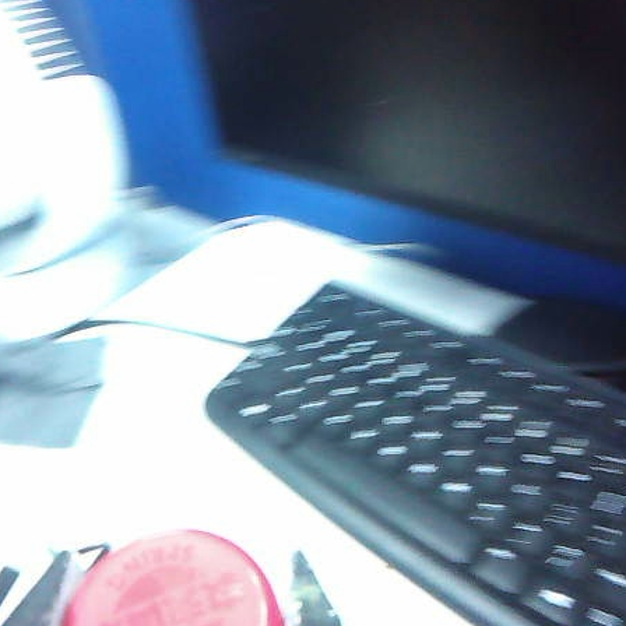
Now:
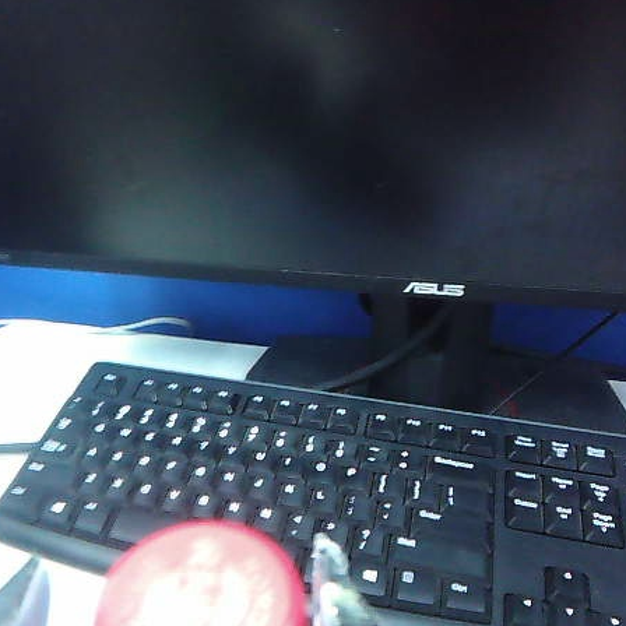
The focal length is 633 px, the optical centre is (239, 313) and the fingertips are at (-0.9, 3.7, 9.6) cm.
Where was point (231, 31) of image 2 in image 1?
out of view
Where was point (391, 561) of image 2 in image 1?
[591, 593]
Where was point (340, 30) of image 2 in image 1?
out of view
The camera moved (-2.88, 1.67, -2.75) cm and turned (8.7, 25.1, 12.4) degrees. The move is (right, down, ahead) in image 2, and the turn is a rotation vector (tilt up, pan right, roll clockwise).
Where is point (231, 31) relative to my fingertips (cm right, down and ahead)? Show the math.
Same point in image 1: out of view, so can't triangulate
Estimated depth ~ 29.7 cm
Right of the camera = (x - centre x) * depth / focal length = (231 - 239) * 29.7 / 633 = -0.4 cm
Down from the camera = (y - centre y) * depth / focal length = (31 - 313) * 29.7 / 633 = -13.2 cm
Offset = (right, down, depth) - fingertips = (-0.4, -13.2, 29.7) - (-0.9, 3.7, 9.6) = (0.5, -16.9, 20.1) cm
Would closing now pinch that exact spot? no
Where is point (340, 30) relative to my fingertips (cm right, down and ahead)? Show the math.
Same point in image 1: out of view, so can't triangulate
Estimated depth ~ 28.5 cm
Right of the camera = (x - centre x) * depth / focal length = (340 - 239) * 28.5 / 633 = 4.5 cm
Down from the camera = (y - centre y) * depth / focal length = (30 - 313) * 28.5 / 633 = -12.7 cm
Offset = (right, down, depth) - fingertips = (4.5, -12.7, 28.5) - (-0.9, 3.7, 9.6) = (5.4, -16.4, 18.9) cm
Would closing now pinch that exact spot? no
